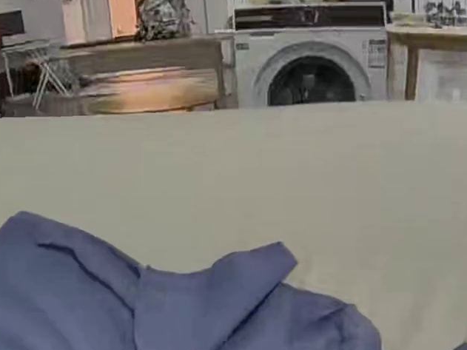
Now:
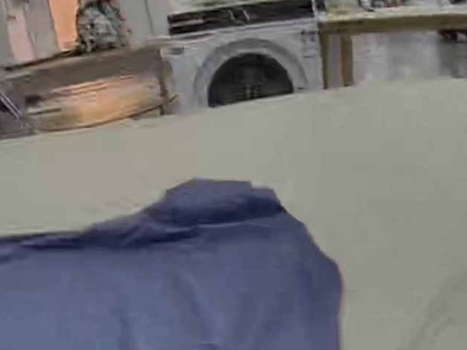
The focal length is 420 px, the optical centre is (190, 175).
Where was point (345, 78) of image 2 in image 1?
[408, 92]
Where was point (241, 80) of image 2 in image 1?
[300, 83]
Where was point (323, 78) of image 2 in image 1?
[386, 89]
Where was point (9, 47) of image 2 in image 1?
[63, 28]
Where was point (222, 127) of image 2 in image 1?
[289, 128]
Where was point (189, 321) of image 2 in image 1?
[272, 327]
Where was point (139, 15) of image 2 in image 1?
[198, 9]
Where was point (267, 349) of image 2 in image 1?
out of view
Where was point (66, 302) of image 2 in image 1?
[129, 291]
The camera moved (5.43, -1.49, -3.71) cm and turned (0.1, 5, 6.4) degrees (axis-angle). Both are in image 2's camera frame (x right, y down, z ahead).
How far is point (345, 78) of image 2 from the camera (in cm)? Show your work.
Match in image 1: (408, 92)
Lens distortion: too large to triangulate
Estimated depth ~ 164.8 cm
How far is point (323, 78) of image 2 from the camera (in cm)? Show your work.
Match in image 1: (386, 89)
Lens distortion: too large to triangulate
Estimated depth ~ 160.0 cm
